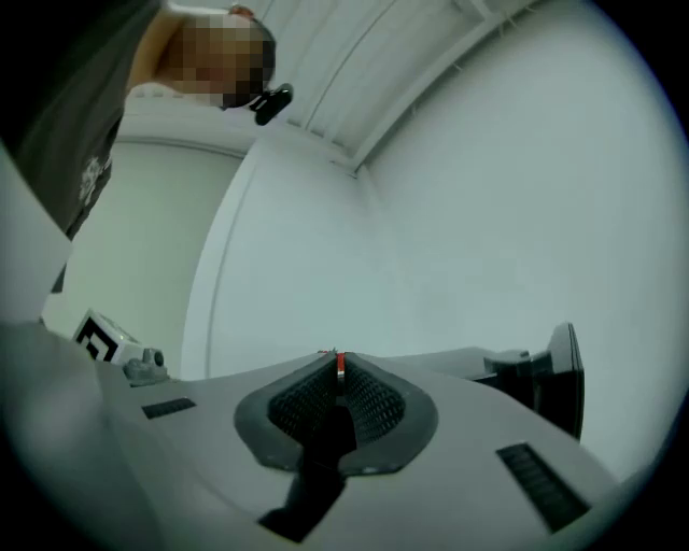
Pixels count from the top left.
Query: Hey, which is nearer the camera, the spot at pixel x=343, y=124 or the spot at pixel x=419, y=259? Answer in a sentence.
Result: Between the spot at pixel x=419, y=259 and the spot at pixel x=343, y=124, the nearer to the camera turns out to be the spot at pixel x=419, y=259.
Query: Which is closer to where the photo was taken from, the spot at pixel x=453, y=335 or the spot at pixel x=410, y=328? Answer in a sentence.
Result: The spot at pixel x=453, y=335 and the spot at pixel x=410, y=328 differ in depth, and the closer of them is the spot at pixel x=453, y=335.
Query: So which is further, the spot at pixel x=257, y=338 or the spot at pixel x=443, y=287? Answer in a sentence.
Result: Of the spot at pixel x=257, y=338 and the spot at pixel x=443, y=287, the one farther from the camera is the spot at pixel x=443, y=287.
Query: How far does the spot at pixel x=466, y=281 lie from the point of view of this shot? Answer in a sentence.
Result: From the look of it, the spot at pixel x=466, y=281 is 69.6 cm from the camera.
